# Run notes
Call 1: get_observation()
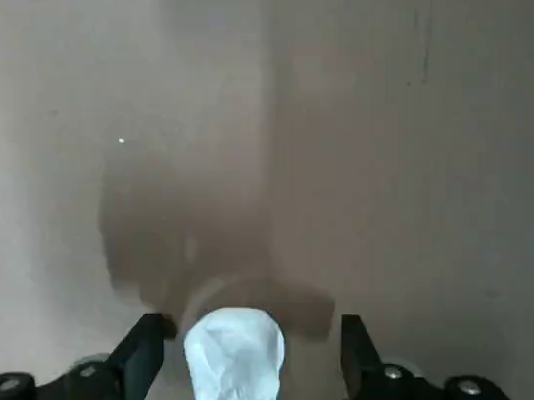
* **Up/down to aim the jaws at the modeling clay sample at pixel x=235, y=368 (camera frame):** down
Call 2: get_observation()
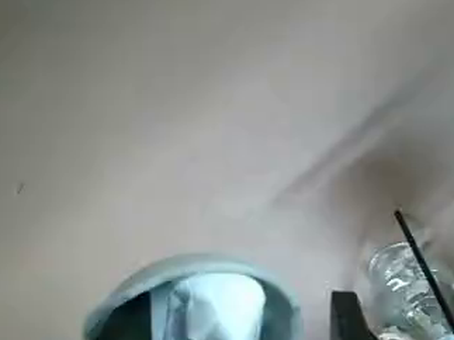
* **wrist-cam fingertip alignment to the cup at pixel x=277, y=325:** 1 centimetre right and 1 centimetre down
